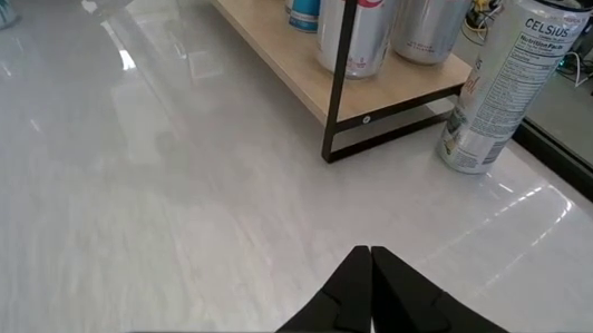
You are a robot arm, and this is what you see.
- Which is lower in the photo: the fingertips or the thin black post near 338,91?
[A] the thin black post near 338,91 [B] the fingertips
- [B] the fingertips
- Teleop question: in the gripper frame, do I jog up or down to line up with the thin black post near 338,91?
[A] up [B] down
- [A] up
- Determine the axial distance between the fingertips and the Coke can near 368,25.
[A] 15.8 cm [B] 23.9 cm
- [B] 23.9 cm
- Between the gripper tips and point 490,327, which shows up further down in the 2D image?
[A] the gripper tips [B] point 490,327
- [B] point 490,327
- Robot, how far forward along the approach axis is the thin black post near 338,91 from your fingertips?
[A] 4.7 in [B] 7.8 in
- [B] 7.8 in
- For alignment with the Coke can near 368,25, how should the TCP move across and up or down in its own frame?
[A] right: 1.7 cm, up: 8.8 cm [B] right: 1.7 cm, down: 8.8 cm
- [A] right: 1.7 cm, up: 8.8 cm
